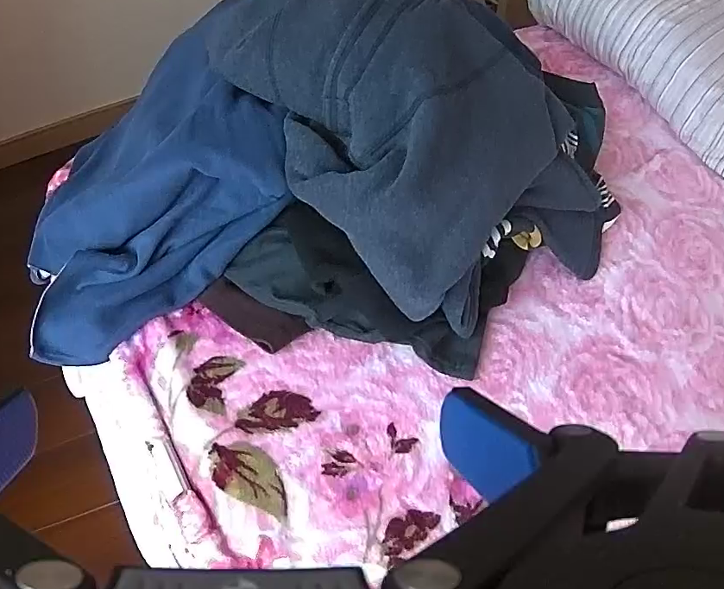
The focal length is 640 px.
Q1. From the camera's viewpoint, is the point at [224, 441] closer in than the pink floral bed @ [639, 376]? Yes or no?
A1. Yes

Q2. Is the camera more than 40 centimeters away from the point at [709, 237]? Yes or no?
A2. Yes

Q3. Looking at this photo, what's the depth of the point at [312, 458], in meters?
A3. 0.509 meters

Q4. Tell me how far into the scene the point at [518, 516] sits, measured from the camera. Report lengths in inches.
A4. 3.1 inches

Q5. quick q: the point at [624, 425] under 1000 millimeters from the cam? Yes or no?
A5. Yes

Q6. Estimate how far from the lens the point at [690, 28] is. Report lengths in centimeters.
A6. 85.8 centimeters

